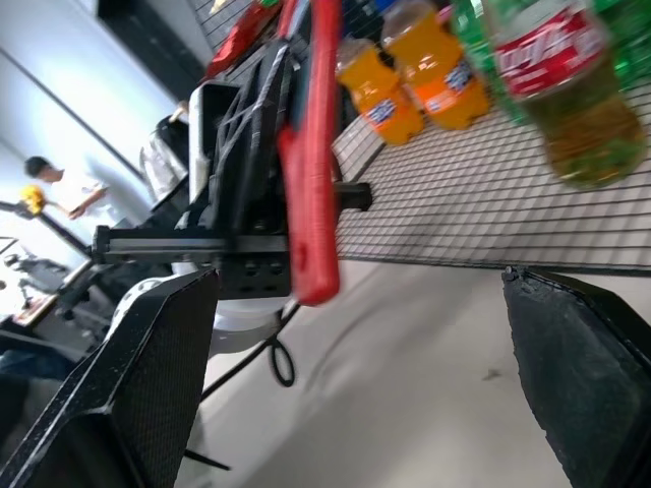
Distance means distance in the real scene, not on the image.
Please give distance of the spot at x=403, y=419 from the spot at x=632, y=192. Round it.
Estimated: 7 inches.

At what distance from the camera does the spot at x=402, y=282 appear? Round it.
Estimated at 12 inches.

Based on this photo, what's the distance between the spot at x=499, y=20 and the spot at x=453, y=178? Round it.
It's about 7 inches.

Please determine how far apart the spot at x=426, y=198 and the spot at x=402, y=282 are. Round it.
My estimate is 4 inches.

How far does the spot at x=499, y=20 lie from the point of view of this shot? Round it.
Its depth is about 8 inches.

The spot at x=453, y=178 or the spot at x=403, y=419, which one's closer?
Should be the spot at x=403, y=419.

